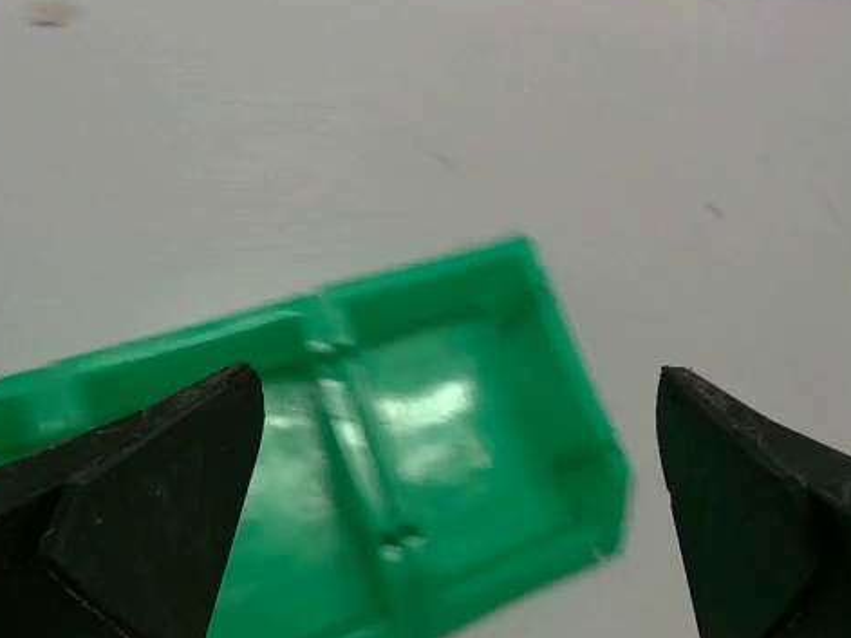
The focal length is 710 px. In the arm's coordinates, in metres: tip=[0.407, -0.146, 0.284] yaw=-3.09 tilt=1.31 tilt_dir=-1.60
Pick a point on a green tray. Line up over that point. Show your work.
Green tray: pixel (441, 474)
Spot straight below the gripper: (334, 520)
Error right in the picture ≈ 0.060 m
Error up in the picture ≈ 0.028 m
Picture right, in the arm's axes = (cos(yaw), sin(yaw)) = (cos(-3.09), sin(-3.09)) = (-0.999, -0.052)
Picture up, in the arm's axes = (-sin(yaw), cos(yaw)) = (0.052, -0.999)
Move = error right * picture right + error up * picture up = 0.060 * (-0.999, -0.052) + 0.028 * (0.052, -0.999) = (-0.058, -0.031) m
Target = tip + move = (0.407, -0.146) + (-0.058, -0.031) = (0.349, -0.177) m
Distance to move = sqrt((-0.058)^2 + (-0.031)^2) = 0.066 m
Lined up to begin with (within 0.02 m)? 0.066 >= 0.02, so no
